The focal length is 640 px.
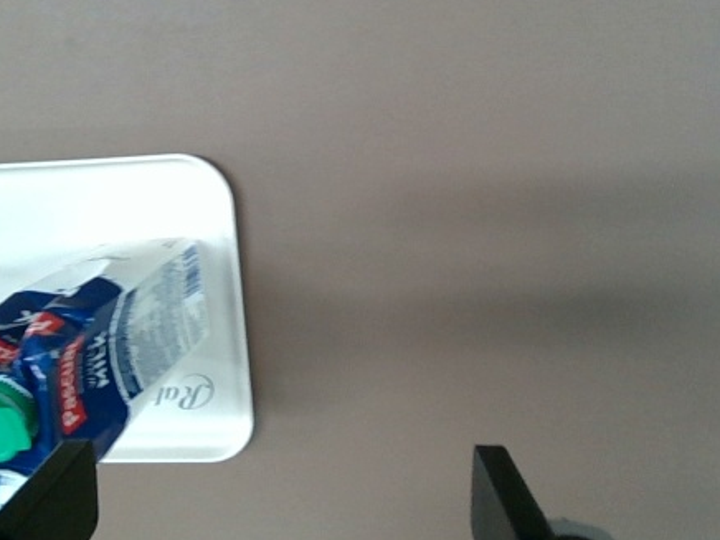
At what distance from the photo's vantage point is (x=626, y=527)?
1.563 ft

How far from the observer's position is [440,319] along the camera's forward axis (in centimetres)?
43.5

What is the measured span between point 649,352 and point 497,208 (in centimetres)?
14.3

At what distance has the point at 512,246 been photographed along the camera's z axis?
0.419m

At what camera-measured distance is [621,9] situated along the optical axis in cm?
37.4

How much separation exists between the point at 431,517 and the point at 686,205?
279mm

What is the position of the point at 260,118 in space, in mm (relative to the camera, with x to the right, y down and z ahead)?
(-64, -97, 400)

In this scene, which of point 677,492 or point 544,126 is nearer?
point 544,126

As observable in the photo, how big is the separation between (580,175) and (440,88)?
0.342 feet

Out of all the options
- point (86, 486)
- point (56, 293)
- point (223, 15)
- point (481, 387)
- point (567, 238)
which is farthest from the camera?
point (481, 387)

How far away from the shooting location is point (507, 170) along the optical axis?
404 millimetres

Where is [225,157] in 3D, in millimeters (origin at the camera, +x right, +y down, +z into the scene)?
(-87, -73, 408)

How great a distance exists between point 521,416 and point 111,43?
1.210 ft

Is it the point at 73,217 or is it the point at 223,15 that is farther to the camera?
the point at 73,217

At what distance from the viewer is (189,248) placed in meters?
0.412

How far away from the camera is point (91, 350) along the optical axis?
29.2 cm

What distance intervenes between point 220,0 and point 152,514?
0.374 meters

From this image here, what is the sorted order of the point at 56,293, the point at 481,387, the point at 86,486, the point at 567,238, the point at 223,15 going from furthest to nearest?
the point at 481,387 → the point at 567,238 → the point at 223,15 → the point at 56,293 → the point at 86,486

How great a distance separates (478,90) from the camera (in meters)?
0.390

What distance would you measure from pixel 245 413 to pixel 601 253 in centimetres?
26.4

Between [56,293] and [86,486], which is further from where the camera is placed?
[56,293]

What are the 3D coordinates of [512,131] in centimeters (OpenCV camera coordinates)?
(9.5, -8.7, 39.7)

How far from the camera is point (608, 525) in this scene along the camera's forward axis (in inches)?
18.77
